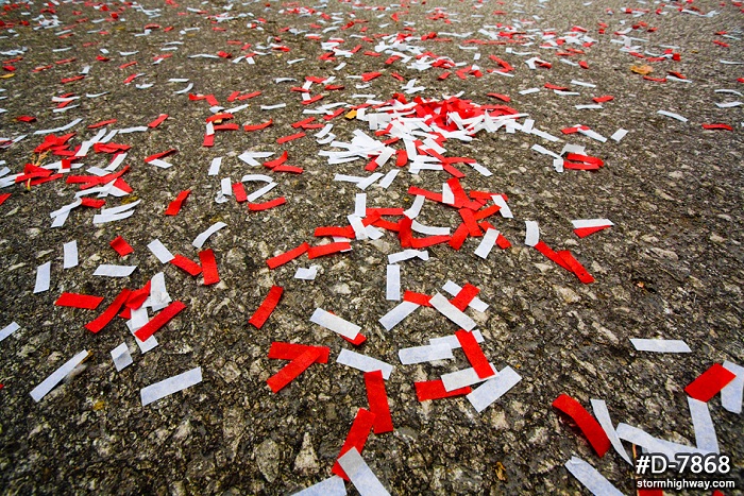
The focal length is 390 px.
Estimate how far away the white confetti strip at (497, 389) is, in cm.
34.9
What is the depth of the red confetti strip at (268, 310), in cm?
41.3
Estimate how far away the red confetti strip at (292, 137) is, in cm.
66.7
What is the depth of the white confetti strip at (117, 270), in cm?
45.4
